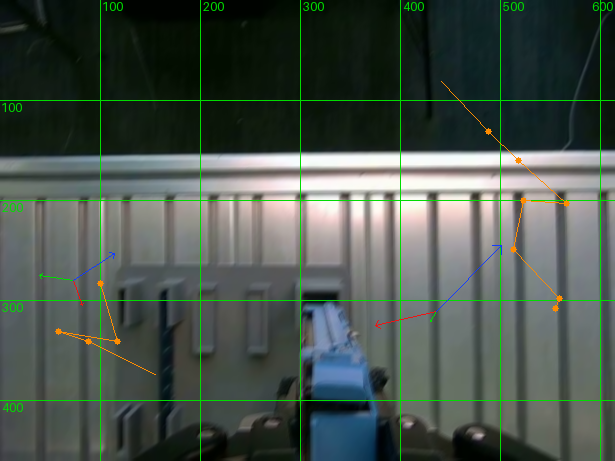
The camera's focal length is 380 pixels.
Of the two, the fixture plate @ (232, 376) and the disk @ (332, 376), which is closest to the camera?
The disk
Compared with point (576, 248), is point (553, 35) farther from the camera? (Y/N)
Y
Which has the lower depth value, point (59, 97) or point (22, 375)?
Point (22, 375)
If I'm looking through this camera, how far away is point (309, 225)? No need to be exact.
Roughly 14 in
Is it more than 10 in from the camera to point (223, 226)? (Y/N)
Y
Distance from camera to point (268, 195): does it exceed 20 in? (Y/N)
N
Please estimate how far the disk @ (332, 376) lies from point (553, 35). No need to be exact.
Roughly 58 in
